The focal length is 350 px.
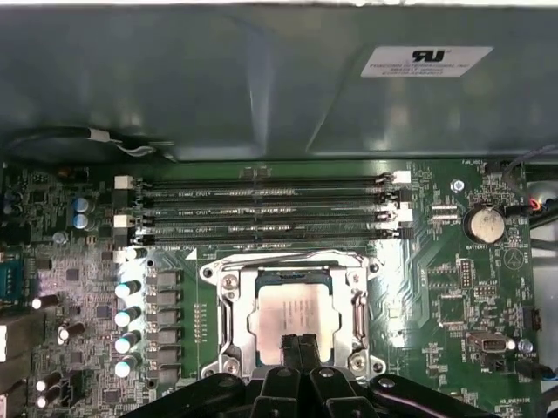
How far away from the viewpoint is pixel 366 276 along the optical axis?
7.67 inches

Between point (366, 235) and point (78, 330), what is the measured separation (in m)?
0.17

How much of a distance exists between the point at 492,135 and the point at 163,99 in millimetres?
152

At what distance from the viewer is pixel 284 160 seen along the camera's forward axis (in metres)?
0.20

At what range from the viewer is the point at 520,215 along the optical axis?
0.660ft

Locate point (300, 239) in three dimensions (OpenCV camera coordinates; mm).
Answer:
(13, 14, 198)

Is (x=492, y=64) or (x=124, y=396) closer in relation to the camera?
(x=492, y=64)

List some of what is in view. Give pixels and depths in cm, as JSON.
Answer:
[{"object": "cpu", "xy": [289, 316], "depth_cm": 18.8}]

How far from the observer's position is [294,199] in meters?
0.20

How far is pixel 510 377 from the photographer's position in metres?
0.20

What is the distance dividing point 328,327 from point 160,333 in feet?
0.30

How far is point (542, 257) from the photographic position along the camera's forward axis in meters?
0.22

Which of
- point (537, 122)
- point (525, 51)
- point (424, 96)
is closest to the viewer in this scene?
point (525, 51)

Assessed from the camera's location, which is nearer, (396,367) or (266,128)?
(266,128)

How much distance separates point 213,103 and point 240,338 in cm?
12.6

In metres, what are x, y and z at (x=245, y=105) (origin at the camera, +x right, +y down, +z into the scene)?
(-0.012, -0.040, 0.127)

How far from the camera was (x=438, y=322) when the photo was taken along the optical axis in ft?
0.66

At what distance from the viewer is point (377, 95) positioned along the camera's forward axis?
11.6 centimetres
